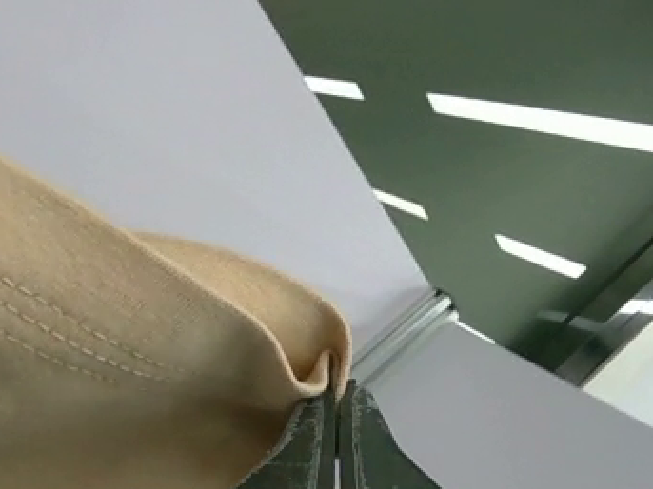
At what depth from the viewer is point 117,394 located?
0.545 feet

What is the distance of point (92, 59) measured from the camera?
19.90 inches

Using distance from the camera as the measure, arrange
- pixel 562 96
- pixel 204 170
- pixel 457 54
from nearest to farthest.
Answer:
pixel 204 170, pixel 457 54, pixel 562 96

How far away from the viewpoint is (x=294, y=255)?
60.9cm

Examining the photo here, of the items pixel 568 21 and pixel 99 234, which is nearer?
pixel 99 234

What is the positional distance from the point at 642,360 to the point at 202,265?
857 millimetres

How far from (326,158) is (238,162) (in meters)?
0.073

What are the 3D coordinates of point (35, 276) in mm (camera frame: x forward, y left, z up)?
(159, 62, -7)

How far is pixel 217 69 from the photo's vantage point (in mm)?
544

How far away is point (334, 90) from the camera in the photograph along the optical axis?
2.396ft

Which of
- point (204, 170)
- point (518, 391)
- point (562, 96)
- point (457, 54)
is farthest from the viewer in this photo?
point (562, 96)

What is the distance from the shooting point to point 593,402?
0.586 meters

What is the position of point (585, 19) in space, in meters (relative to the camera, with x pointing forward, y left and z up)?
(0.830, -0.286, 0.247)

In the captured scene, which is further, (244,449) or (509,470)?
(509,470)

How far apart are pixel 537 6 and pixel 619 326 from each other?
386mm

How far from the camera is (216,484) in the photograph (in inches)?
6.56

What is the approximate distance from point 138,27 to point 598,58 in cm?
55.6

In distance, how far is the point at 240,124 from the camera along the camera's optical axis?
1.843ft

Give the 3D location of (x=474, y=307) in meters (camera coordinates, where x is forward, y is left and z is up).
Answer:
(0.881, -0.177, -0.076)

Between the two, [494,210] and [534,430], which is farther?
[494,210]

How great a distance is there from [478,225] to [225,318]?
28.55 inches

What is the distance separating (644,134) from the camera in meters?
0.913

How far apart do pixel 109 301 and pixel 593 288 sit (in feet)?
2.912
